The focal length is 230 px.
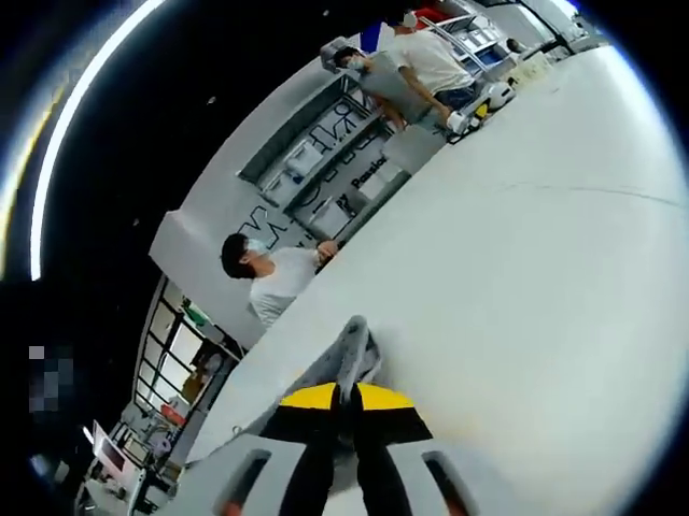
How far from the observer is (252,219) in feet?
7.708

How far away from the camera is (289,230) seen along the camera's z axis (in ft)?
7.900

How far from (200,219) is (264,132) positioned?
4.283 feet

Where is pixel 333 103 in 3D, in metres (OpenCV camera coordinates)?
(-0.157, -1.997, 2.065)

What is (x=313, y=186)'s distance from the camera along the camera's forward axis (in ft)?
7.605

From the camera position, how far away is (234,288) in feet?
8.041

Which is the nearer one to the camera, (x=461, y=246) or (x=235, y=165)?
(x=461, y=246)

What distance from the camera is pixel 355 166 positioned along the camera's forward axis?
2307mm

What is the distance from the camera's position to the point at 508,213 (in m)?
0.182

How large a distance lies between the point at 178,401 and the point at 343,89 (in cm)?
412.5

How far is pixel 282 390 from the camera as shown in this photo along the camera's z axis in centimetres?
33.6

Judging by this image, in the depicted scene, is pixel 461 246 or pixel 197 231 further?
pixel 197 231

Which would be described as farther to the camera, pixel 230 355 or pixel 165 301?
pixel 165 301

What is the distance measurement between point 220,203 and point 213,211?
0.393 feet

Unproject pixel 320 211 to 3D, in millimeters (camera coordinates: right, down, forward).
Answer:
(-230, -563, 1911)

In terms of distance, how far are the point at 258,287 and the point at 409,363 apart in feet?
4.742

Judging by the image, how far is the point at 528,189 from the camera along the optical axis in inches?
6.74
